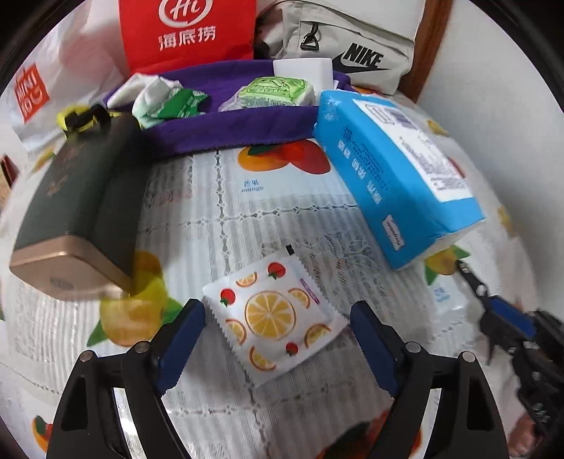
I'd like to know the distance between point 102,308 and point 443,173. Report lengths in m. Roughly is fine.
The distance is about 0.26m.
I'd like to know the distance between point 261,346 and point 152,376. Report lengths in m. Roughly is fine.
The distance is about 0.06m.
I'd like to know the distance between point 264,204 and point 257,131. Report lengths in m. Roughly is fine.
The distance is about 0.07m.
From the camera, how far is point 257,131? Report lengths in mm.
Looks like 173mm.
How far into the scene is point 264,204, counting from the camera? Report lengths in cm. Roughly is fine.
About 16cm from the camera.
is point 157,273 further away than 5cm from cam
Yep.
